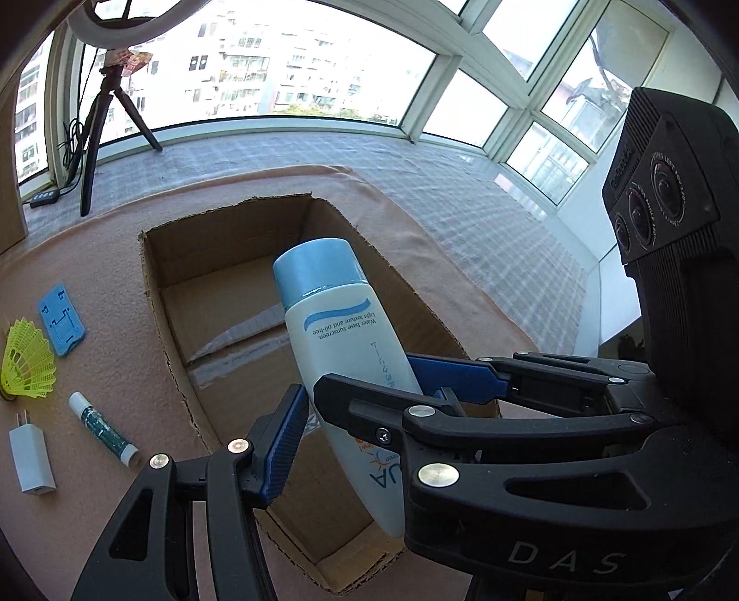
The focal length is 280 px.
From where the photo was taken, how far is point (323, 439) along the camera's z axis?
0.596 feet

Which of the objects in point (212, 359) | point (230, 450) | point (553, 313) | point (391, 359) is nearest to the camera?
point (230, 450)

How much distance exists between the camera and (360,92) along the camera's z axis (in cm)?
55.3

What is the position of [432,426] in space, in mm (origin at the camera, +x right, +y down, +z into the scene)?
(14, 26, 62)

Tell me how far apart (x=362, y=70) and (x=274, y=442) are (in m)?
0.751

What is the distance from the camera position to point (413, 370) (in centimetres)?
13.0

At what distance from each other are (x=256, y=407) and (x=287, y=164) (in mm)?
384

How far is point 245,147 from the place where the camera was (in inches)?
15.49

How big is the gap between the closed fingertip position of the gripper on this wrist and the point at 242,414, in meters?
0.101

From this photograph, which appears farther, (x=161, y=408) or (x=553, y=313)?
(x=553, y=313)

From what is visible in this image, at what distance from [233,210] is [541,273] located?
57.1cm

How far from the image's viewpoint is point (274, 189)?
0.337 meters

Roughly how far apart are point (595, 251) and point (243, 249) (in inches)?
56.69

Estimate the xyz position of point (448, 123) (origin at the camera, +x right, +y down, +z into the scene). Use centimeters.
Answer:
(29.0, -72.0, 86.5)

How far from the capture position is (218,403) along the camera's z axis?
0.548ft

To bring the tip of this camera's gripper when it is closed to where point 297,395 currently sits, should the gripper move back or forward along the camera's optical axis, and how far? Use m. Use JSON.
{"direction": "back", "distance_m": 0.026}

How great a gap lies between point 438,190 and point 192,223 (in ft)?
1.670

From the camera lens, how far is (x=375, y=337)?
0.116m

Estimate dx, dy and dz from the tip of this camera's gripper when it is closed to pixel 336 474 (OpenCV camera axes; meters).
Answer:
(-0.024, 0.074, 0.040)

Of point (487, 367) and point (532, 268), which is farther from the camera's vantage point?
point (532, 268)

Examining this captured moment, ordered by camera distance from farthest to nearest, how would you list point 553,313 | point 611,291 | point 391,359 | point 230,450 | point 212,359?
point 611,291 > point 553,313 > point 212,359 > point 391,359 > point 230,450

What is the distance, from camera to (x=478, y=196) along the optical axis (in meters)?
0.650

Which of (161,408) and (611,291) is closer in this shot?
(161,408)

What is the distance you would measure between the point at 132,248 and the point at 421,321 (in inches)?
11.31

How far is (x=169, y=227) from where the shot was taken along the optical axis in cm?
16.4

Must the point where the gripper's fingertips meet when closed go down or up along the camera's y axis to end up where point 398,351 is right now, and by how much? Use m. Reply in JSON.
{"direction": "up", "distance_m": 0.019}

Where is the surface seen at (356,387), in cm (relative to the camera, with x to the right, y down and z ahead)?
(-0.5, 2.4, 9.2)
